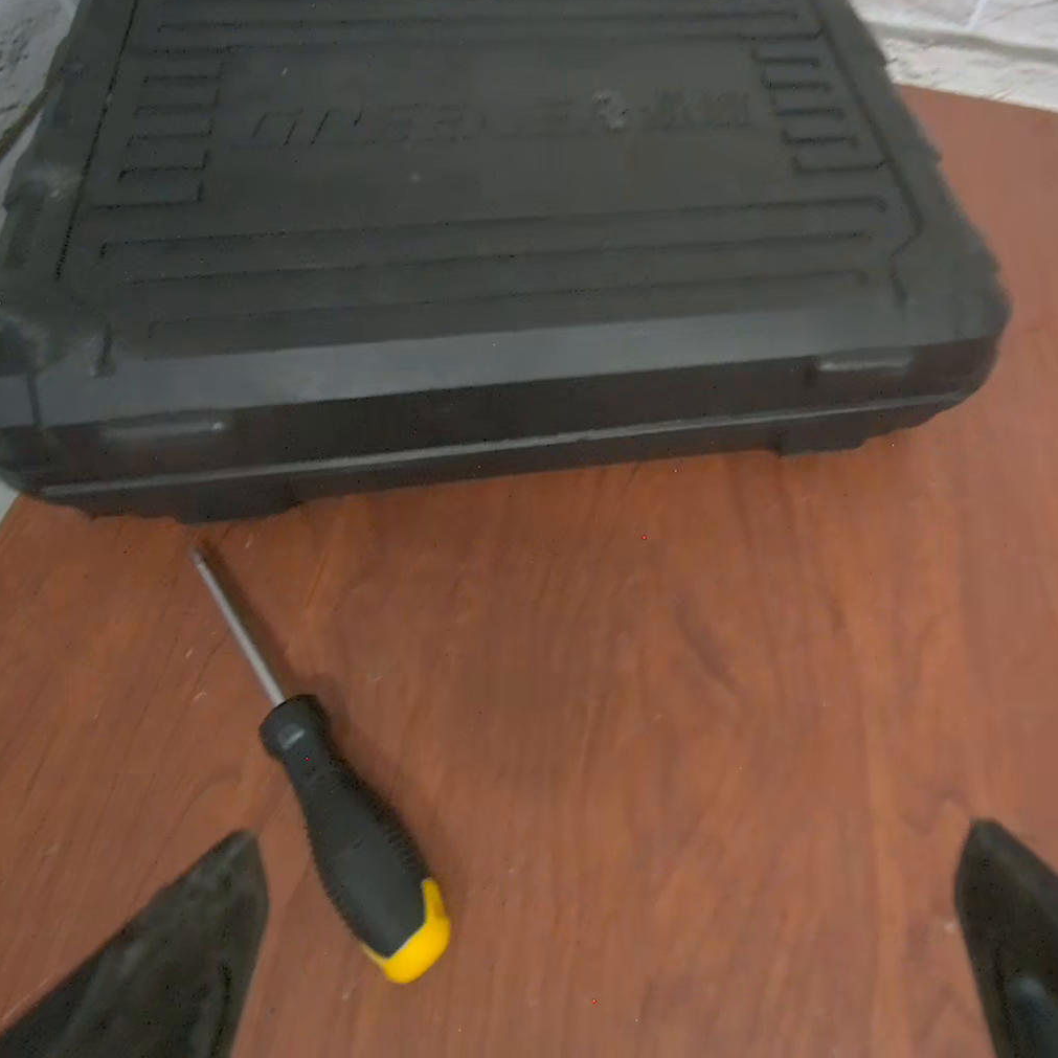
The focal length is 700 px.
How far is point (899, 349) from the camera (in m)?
0.259
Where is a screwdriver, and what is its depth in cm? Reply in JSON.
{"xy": [347, 836], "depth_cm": 21.4}
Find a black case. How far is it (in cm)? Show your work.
Pixel: (478, 193)
Opposite edges: (5, 219), (967, 219)
Size in pixels = 967 - 5 = 962 px
Physical size: about 35.8 cm
Distance = focal length * physical size / size in pixels = 700 * 35.8 / 962 = 26.0 cm
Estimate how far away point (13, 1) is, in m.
0.338
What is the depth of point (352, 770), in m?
0.233
